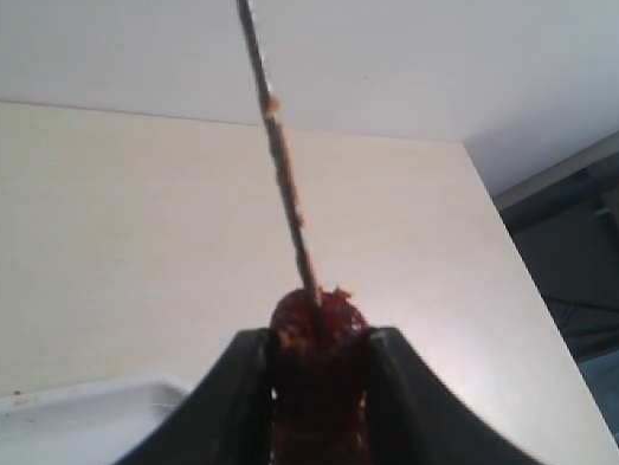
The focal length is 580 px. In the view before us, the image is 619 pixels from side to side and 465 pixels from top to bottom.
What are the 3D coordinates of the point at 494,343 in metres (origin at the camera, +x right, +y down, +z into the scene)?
(0.188, 0.113, 0.599)

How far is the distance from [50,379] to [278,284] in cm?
17.2

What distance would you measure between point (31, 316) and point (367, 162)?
37.1 centimetres

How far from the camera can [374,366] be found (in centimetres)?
10.5

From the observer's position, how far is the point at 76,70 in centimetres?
33.1

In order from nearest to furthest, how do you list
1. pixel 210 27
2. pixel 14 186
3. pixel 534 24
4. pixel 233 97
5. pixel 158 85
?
pixel 14 186
pixel 210 27
pixel 158 85
pixel 233 97
pixel 534 24

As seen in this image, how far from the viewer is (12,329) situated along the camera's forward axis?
27.9 cm

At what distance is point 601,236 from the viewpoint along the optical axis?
371.5 centimetres

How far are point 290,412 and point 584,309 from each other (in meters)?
2.579

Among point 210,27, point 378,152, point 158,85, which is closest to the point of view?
point 210,27

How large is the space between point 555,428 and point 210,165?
44.9cm

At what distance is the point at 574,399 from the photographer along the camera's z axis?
67.0cm

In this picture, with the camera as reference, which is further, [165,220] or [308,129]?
[308,129]

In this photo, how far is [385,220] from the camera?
55.7cm

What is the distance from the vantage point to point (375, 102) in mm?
543

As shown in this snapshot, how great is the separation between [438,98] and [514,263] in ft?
0.825

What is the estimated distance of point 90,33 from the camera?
30.8 centimetres

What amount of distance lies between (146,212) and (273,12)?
14.6 cm

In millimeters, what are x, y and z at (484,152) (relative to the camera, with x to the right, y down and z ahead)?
(267, -123, 887)

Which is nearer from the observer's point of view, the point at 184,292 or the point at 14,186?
the point at 14,186

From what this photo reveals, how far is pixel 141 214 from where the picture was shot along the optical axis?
360 millimetres

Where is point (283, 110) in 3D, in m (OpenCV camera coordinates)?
(-0.022, -0.101, 0.480)

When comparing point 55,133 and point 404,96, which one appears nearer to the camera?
point 55,133
